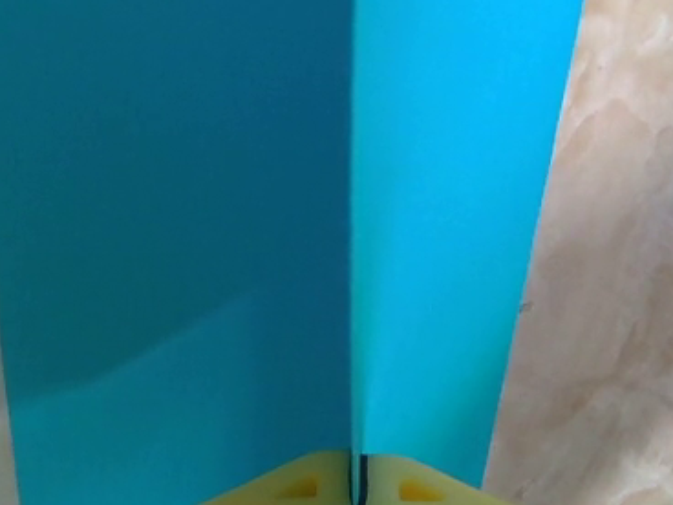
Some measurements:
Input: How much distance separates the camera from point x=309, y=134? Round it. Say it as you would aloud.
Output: ten centimetres
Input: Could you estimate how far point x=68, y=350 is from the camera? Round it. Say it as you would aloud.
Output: ten centimetres
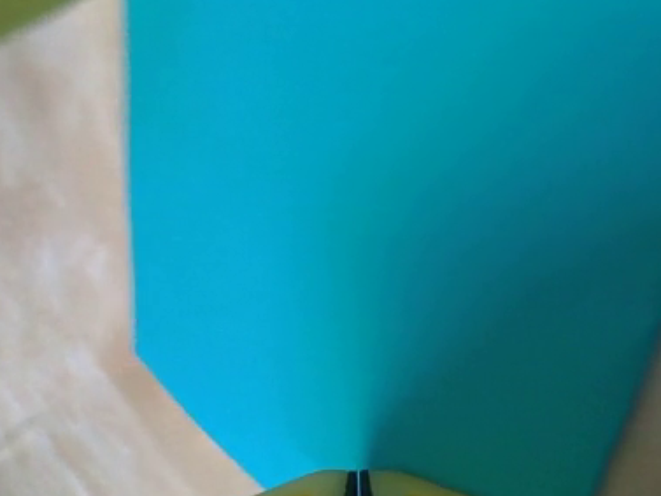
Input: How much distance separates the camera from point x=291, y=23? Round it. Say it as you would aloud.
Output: nine centimetres
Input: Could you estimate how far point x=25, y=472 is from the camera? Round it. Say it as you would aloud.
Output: twenty-four centimetres
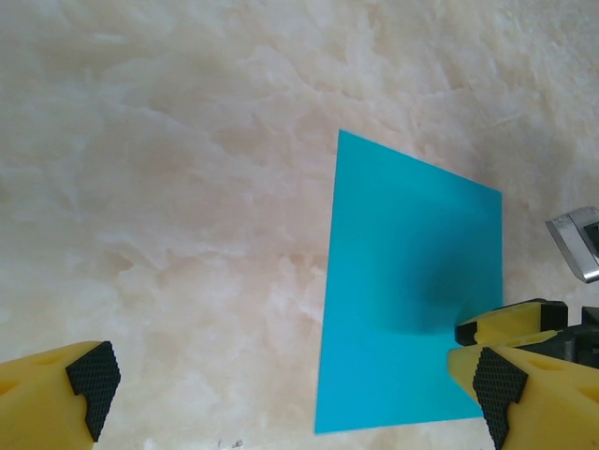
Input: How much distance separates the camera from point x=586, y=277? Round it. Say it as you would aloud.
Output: twenty-one centimetres
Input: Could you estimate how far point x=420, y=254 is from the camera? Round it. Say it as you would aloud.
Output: twenty-seven centimetres
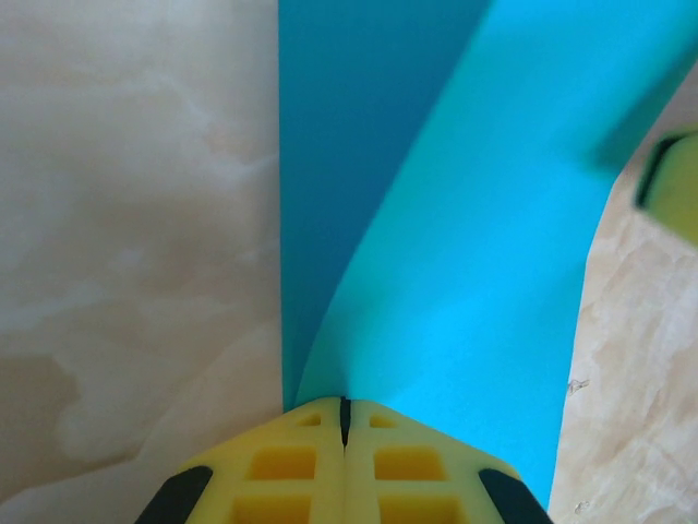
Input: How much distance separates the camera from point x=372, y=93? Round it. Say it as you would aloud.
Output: seven centimetres
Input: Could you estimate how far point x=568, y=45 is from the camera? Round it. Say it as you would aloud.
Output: ten centimetres
